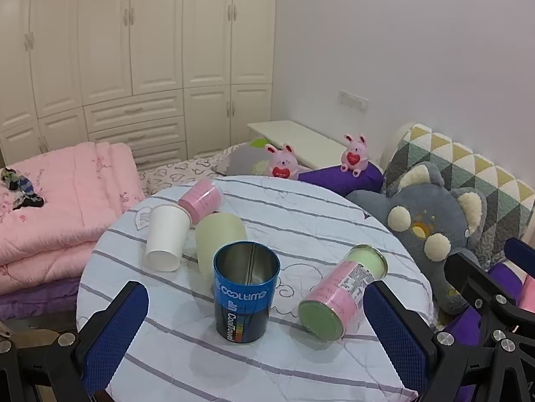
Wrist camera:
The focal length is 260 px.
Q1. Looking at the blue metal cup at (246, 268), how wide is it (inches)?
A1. ~2.3 in

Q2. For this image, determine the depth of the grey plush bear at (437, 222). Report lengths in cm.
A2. ~70.8 cm

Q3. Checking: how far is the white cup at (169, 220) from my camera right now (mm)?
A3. ~378 mm

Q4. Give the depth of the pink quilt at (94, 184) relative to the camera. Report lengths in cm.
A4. ~93.3 cm

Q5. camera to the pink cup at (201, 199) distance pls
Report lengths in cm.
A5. ~45.5 cm

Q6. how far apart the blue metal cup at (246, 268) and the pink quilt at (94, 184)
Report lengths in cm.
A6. ~92.9 cm

